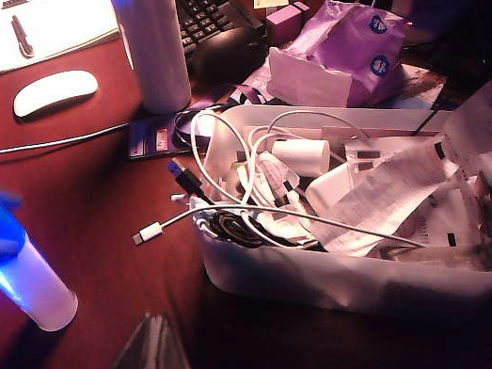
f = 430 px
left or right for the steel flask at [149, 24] Left.
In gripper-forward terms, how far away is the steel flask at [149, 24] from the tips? 38.6 cm.
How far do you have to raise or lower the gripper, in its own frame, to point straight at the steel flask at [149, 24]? Down 3.6 cm.
